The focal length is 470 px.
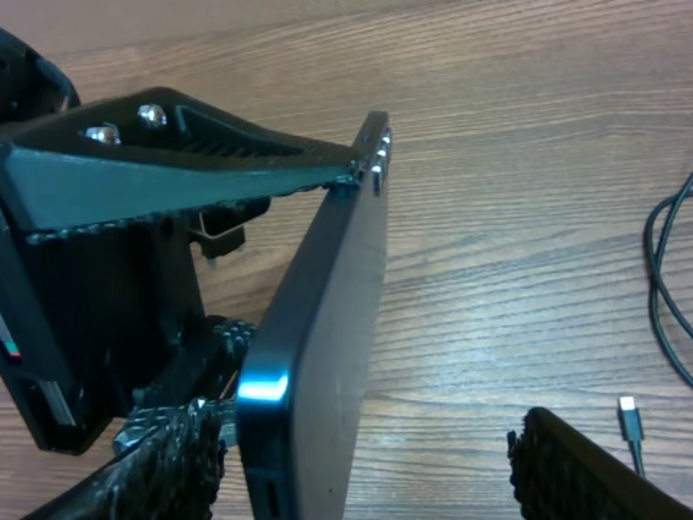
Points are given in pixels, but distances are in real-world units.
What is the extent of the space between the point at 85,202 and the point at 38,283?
2.8 centimetres

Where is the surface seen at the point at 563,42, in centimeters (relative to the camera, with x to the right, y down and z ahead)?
(19.9, -19.8, 41.2)

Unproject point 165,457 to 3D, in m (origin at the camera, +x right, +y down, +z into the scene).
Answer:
(-0.027, 0.029, 0.072)

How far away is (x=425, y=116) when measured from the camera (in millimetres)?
416

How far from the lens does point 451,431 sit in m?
0.322

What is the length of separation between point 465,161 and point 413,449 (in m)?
0.233

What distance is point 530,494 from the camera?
0.087 m

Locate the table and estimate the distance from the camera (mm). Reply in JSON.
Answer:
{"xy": [569, 159], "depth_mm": 372}

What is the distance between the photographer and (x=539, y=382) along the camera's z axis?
0.320 m

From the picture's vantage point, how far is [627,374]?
0.309 metres

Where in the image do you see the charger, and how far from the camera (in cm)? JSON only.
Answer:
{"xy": [654, 275], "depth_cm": 32.3}

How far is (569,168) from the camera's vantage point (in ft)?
1.211

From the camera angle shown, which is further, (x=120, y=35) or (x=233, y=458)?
(x=120, y=35)

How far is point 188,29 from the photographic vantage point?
0.505 m

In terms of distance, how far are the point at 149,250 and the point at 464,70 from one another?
0.359 m

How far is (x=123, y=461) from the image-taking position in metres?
0.069

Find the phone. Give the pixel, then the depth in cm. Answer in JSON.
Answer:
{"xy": [315, 332], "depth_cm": 7.3}

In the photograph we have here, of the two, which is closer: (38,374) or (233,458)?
(38,374)

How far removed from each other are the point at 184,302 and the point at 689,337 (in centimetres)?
32.7

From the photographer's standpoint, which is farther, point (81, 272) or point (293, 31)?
point (293, 31)
